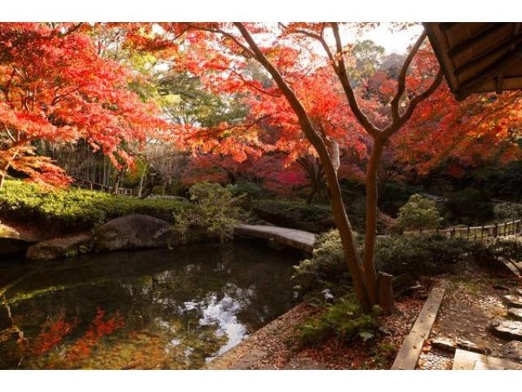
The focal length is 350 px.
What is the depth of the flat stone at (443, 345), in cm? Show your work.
Edges: (430, 340), (456, 347)
Actual size ~ 26.9 cm
Size in the image = sqrt((456 - 430)**2 + (347 - 340)**2) = 27 px
Distance from the camera = focal length * actual size / size in the image = 350 * 26.9 / 27 = 348.7 cm
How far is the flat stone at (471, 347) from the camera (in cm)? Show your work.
Edges: (456, 342), (487, 351)
Actual size ~ 31.3 cm
Size in the image = sqrt((487 - 456)**2 + (351 - 342)**2) = 32 px
Distance from the camera = focal length * actual size / size in the image = 350 * 31.3 / 32 = 342.3 cm
